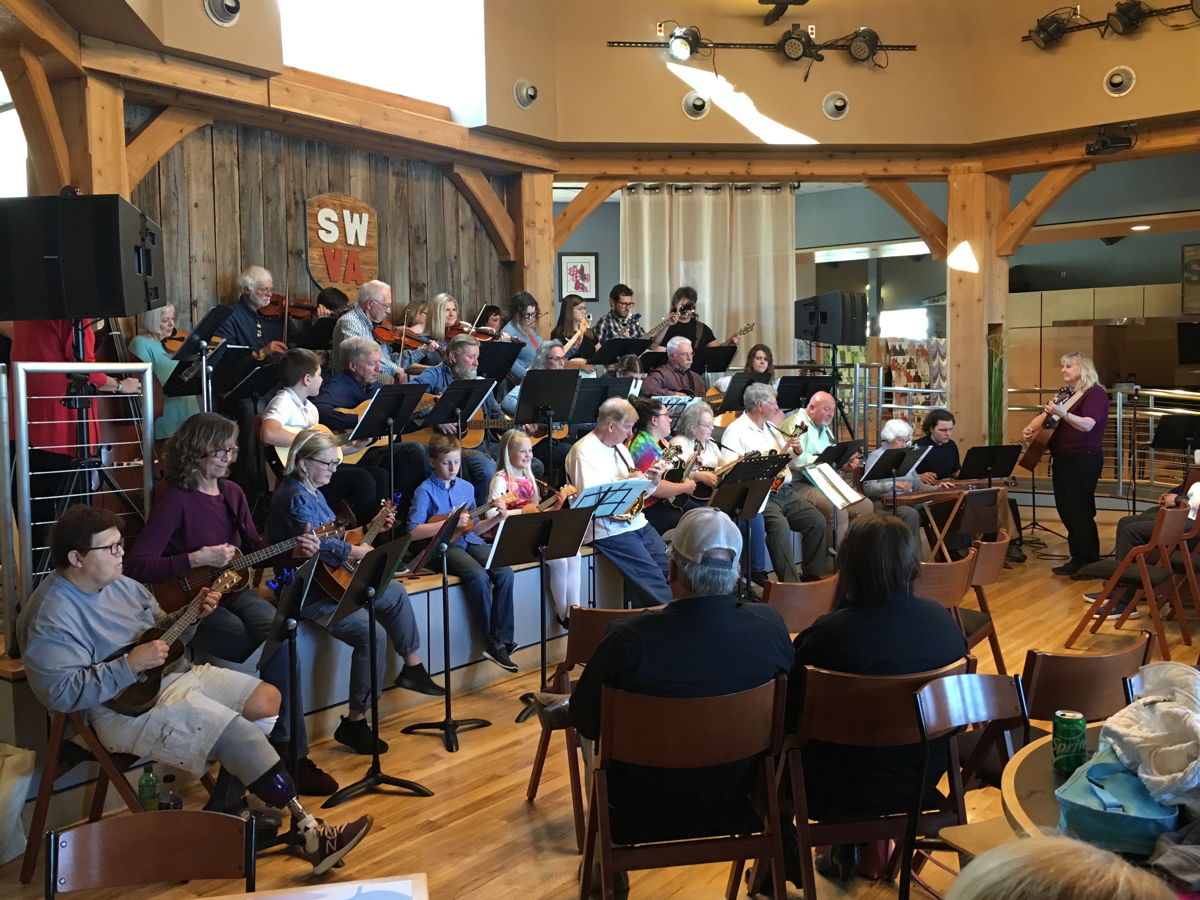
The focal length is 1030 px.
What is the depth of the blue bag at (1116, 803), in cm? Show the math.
Edge pixels: (1069, 776), (1152, 853)
Real size ~ 20.2 cm
Size in pixels = sqrt((1152 - 1069)**2 + (853 - 776)**2) = 113 px
Depth = focal length * real size / size in pixels = 1030 * 20.2 / 113 = 184.1 cm
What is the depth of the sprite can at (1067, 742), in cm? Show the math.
Edge pixels: (1068, 710), (1069, 775)
Real size ~ 14.2 cm
Size in pixels = sqrt((1069 - 1068)**2 + (775 - 710)**2) = 65 px
Depth = focal length * real size / size in pixels = 1030 * 14.2 / 65 = 225.0 cm
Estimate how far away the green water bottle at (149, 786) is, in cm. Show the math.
Edge pixels: (148, 763), (148, 810)
Real size ~ 16.6 cm
Size in pixels = 810 - 763 = 47 px
Depth = focal length * real size / size in pixels = 1030 * 16.6 / 47 = 363.8 cm
